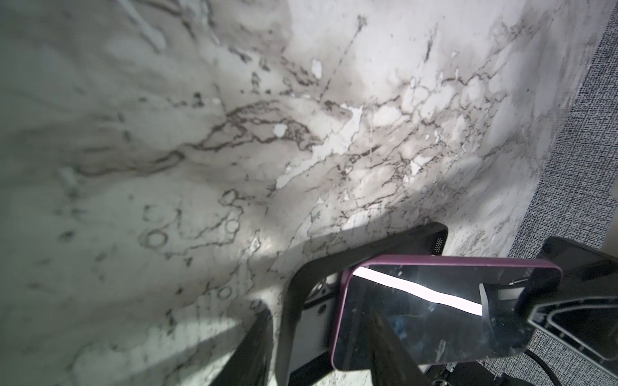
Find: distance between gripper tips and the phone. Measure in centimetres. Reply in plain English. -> The gap between the jaw tips and the phone is about 9 cm.
